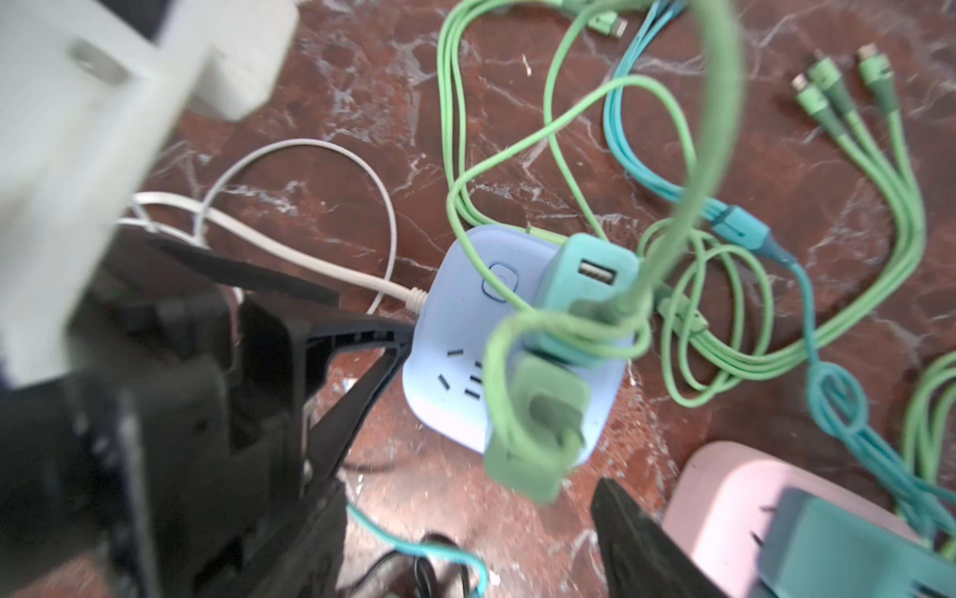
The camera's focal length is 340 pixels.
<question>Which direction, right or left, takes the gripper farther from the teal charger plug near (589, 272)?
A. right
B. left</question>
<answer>B</answer>
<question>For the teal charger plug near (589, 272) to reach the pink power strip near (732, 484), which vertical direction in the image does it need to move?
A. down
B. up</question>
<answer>A</answer>
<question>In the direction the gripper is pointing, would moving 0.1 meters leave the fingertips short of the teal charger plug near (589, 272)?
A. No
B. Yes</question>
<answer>A</answer>
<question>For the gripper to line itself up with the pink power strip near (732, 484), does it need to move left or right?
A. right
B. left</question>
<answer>A</answer>
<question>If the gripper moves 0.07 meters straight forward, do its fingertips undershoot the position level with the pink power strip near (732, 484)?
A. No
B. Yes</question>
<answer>A</answer>
